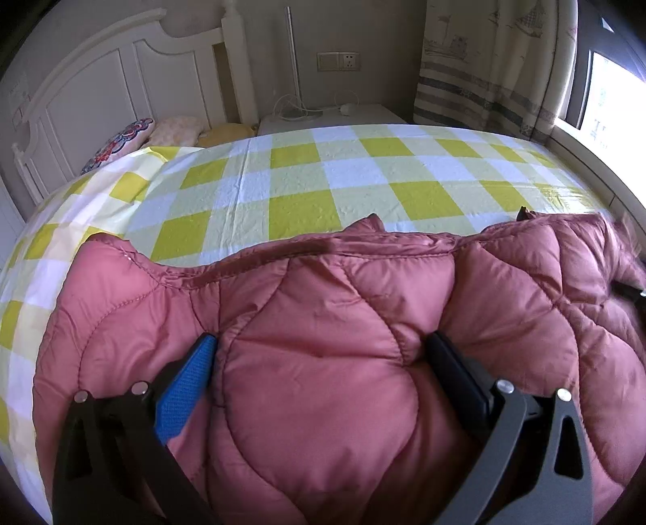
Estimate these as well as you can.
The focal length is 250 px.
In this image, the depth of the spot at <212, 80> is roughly 69.9 centimeters.
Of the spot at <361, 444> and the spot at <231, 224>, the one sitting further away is the spot at <231, 224>.
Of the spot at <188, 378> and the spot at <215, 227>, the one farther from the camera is the spot at <215, 227>.
